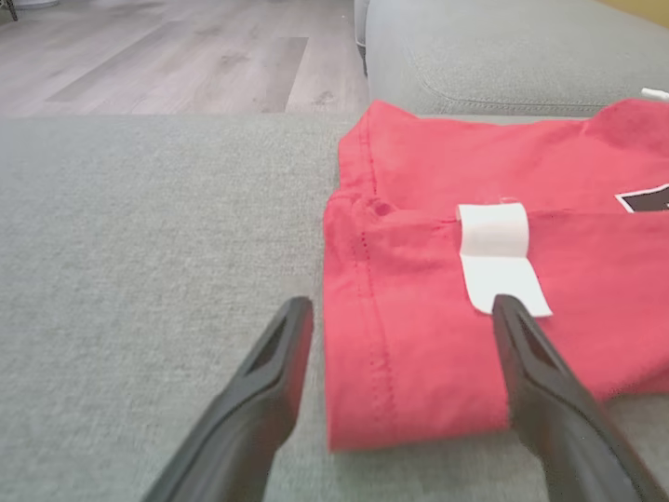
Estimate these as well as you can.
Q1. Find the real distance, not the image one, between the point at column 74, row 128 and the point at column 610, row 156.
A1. ~348 mm.

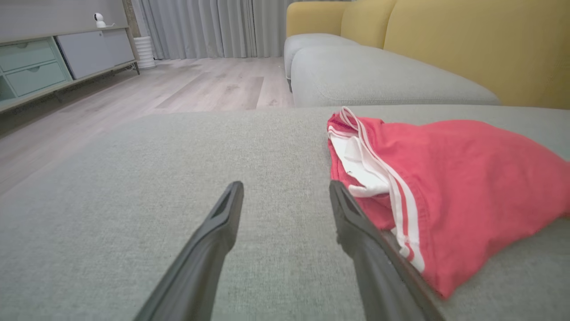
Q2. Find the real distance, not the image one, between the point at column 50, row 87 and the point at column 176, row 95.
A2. ~836 mm.

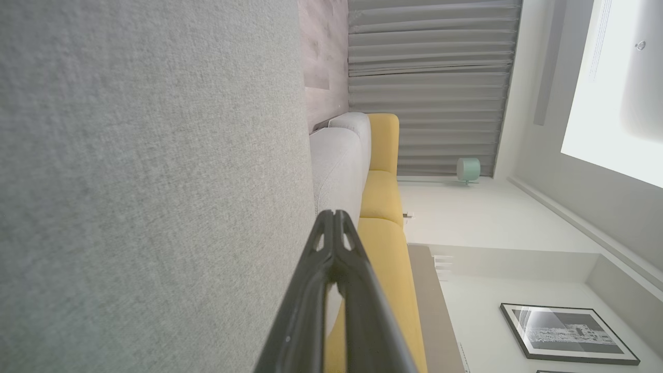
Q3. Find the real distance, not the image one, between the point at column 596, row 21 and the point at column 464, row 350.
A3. ~3090 mm.

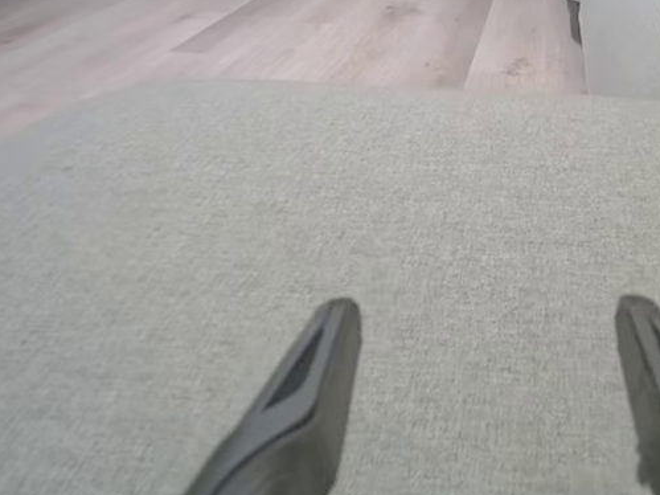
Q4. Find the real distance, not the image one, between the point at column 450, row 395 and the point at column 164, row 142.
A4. ~227 mm.

